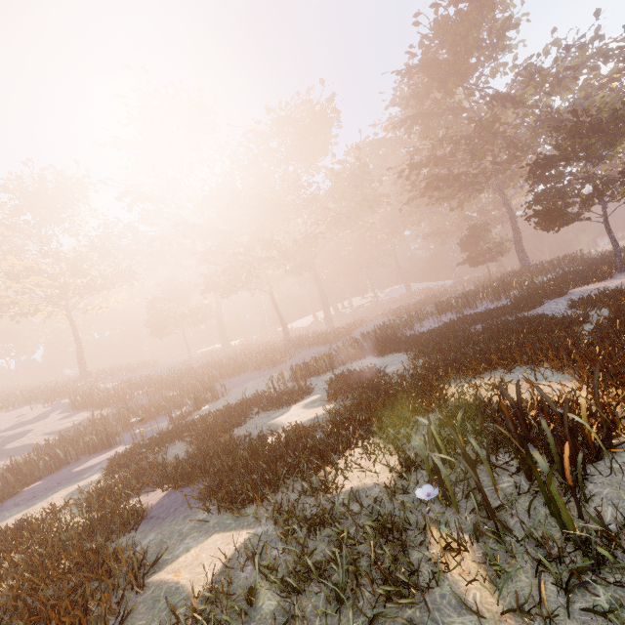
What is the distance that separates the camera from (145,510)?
7770mm

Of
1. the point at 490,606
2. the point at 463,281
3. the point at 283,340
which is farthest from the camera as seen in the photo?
the point at 463,281

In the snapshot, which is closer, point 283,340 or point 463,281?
point 283,340

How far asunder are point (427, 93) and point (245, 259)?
26269mm

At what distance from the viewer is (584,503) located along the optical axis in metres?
3.59

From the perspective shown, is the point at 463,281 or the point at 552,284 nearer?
the point at 552,284

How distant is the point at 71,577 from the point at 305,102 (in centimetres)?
5504

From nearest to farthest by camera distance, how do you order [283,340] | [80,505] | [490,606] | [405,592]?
1. [490,606]
2. [405,592]
3. [80,505]
4. [283,340]

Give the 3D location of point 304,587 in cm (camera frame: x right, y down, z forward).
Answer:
(-10, 320, 364)

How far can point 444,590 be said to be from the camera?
3156 mm

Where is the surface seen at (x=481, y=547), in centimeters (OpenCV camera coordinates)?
(189, 262, 349)

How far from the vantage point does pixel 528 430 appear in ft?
15.8

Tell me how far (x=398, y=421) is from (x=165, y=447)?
1010 cm

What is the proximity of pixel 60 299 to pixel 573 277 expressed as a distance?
49.0m

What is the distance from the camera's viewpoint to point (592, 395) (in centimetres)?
530

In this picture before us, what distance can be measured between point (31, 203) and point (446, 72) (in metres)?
47.6

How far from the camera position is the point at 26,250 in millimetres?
38094

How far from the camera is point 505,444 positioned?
4695 millimetres

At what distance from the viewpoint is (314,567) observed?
3.99 meters

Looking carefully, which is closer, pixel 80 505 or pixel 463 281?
pixel 80 505

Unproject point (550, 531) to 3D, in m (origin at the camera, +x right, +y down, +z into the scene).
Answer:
(2.58, 2.38, 3.39)

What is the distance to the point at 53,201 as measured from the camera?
35844 mm

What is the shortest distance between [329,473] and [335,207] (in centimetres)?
5158
